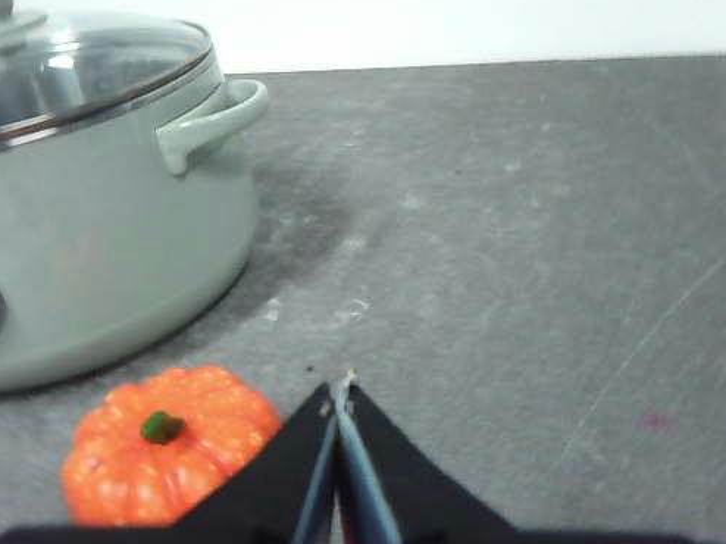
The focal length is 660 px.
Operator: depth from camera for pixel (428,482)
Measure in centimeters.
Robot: Roughly 9.0 centimeters.
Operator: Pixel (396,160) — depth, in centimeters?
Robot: Roughly 55.0 centimeters.
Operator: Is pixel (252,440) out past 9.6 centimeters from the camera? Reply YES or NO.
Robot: YES.
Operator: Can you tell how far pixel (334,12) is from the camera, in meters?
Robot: Roughly 0.776 meters.
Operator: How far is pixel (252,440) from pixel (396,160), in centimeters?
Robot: Roughly 35.6 centimeters.
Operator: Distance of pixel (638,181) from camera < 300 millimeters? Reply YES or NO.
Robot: NO.
